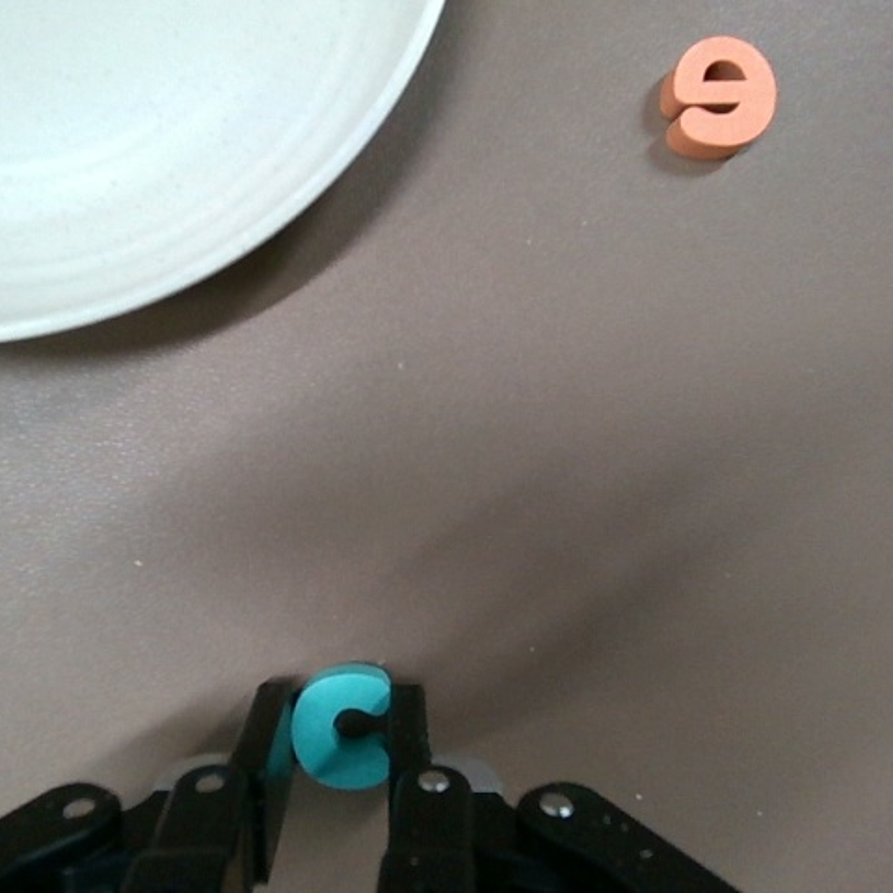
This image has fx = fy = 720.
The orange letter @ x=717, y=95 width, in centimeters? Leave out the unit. 2.9
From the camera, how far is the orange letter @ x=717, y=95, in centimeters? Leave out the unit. 16.5
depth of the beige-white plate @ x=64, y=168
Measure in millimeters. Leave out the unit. 153
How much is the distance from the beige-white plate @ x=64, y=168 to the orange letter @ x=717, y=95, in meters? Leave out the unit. 0.147
